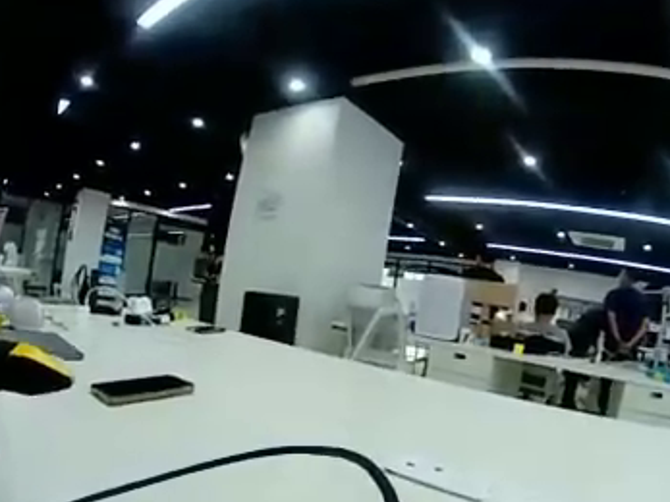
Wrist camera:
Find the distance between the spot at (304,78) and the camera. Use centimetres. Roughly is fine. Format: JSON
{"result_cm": 321}
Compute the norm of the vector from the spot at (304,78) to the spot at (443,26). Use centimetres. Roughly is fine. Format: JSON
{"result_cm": 123}
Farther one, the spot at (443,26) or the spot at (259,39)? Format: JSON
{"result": "spot at (259,39)"}
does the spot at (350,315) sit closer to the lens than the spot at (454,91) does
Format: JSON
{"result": true}
